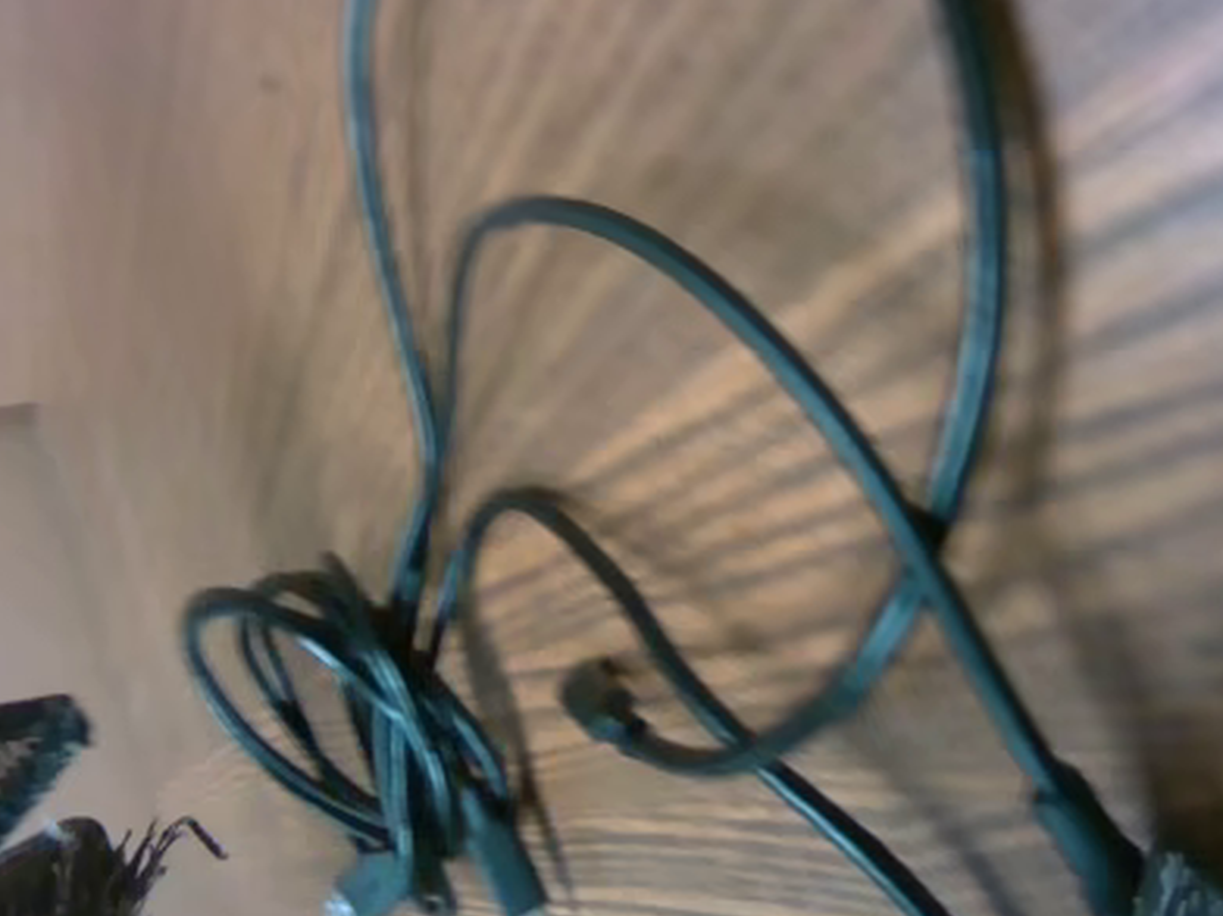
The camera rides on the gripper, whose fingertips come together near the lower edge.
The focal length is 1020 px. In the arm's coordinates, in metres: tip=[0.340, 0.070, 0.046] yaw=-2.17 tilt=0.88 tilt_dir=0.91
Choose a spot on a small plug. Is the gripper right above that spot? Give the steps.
Small plug: pixel (502, 858)
Spot straight below the gripper: (999, 676)
Offset right in the picture ≈ -0.112 m
Offset up in the picture ≈ -0.100 m
Picture right, in the arm's axes = (cos(yaw), sin(yaw)) = (cos(-2.17), sin(-2.17)) = (-0.564, -0.826)
Picture up, in the arm's axes = (-sin(yaw), cos(yaw)) = (0.826, -0.564)
Move = offset right × picture right + offset up × picture up = -0.112 × (-0.564, -0.826) + (-0.100) × (0.826, -0.564) = (-0.019, 0.149) m
New position = tip + move = (0.340, 0.070) + (-0.019, 0.149) = (0.321, 0.219) m
Distance to move = √((-0.019)² + 0.149²) = 0.150 m
Lined up (within 0.02 m)? 0.150 ≥ 0.02, so no
